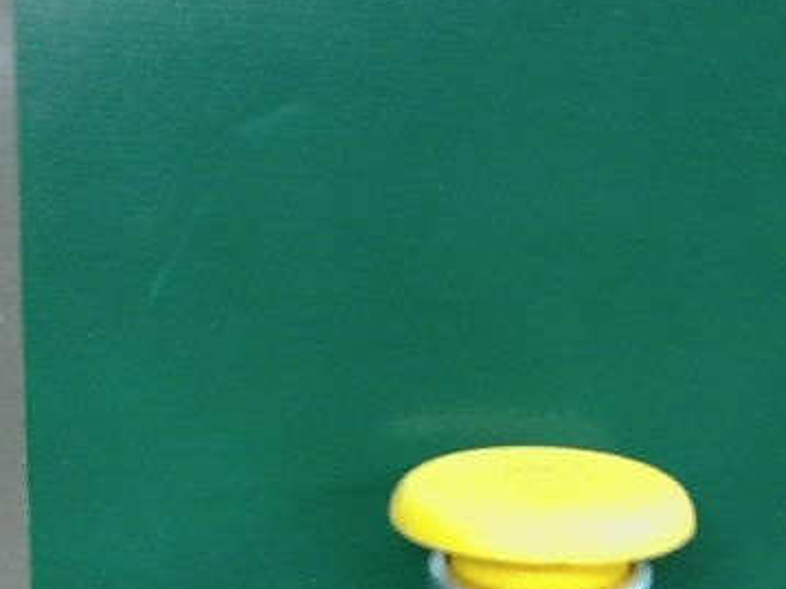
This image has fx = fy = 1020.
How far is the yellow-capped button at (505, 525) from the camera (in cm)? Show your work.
True size ≈ 3.9 cm
Edges: (396, 525), (694, 525)
Apparent size = 694 − 396 = 298 px
Depth = focal length × true size / apparent size = 1020 × 3.9 / 298 = 13.3 cm
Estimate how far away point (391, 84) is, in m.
0.139
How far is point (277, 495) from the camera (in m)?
0.147
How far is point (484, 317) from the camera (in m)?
0.145
